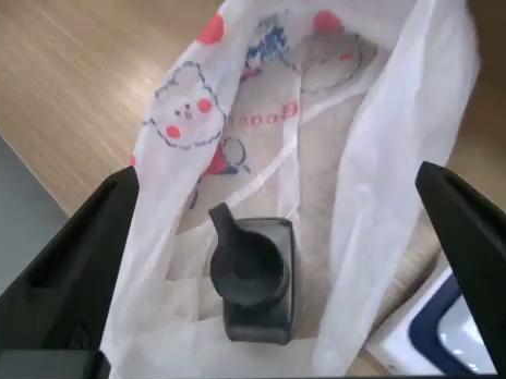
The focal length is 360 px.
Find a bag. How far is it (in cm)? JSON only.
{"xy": [312, 93], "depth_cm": 31.7}
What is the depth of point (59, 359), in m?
0.06
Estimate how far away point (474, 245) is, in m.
0.09
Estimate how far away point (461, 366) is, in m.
0.18
